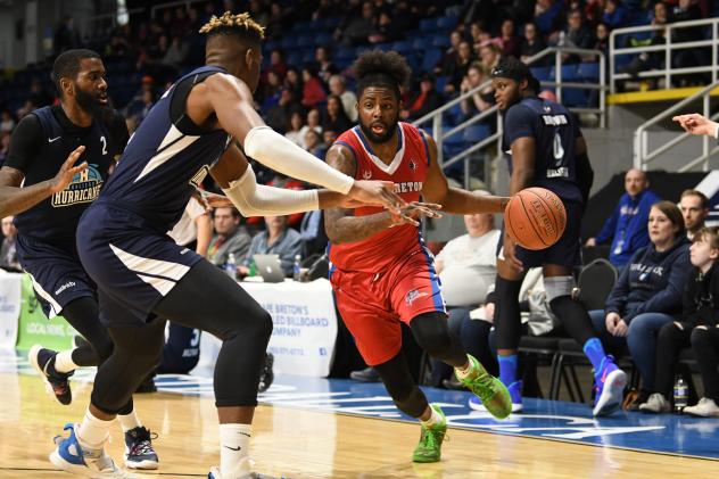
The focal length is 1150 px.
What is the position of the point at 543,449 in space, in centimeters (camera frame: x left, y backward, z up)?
(-93, -580, -107)

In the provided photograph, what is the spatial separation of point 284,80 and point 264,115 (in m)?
1.61

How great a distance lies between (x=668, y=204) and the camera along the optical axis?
7.84m

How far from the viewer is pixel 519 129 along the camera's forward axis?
278 inches

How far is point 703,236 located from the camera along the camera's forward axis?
739 cm

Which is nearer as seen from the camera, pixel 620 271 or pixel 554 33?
pixel 620 271

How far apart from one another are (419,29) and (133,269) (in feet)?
45.6

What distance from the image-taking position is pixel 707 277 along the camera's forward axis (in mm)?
7289

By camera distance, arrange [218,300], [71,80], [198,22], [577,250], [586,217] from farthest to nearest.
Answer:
[198,22], [586,217], [577,250], [71,80], [218,300]

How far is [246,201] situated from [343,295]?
1.39 metres

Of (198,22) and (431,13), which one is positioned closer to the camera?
(431,13)

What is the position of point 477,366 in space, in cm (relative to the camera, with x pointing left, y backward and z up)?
(-58, -562, -62)

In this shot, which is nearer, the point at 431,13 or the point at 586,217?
the point at 586,217

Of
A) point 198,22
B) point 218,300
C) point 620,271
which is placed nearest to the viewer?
point 218,300

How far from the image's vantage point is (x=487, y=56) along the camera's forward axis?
45.2 feet

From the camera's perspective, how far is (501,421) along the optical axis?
6926 millimetres

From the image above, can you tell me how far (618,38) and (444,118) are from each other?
2.37 m

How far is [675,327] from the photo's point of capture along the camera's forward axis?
7.23 metres

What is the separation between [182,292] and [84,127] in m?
2.05

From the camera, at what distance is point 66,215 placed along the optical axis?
5785 mm

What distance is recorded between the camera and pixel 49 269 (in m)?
5.75

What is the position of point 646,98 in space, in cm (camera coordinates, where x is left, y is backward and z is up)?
(-335, -1337, 165)

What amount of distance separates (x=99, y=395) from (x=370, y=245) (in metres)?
1.65
